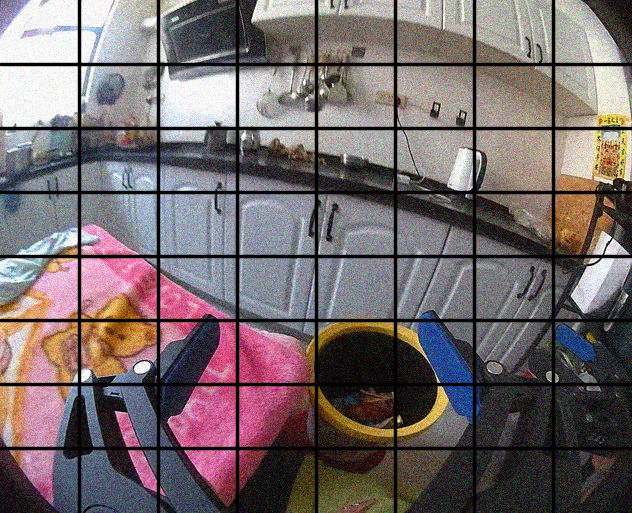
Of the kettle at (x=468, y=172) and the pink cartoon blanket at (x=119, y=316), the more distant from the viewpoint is the kettle.
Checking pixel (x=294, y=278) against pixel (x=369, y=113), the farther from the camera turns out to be pixel (x=369, y=113).
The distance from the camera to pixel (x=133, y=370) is 5.8 cm.
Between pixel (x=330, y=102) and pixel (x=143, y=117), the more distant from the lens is pixel (x=143, y=117).
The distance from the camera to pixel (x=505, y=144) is 89.3 cm.
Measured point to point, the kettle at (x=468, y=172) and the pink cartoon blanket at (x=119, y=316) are 121.9 cm apart.
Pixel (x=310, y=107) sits 116.8 cm from the camera.
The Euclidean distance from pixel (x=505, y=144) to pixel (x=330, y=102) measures 97.6 cm.
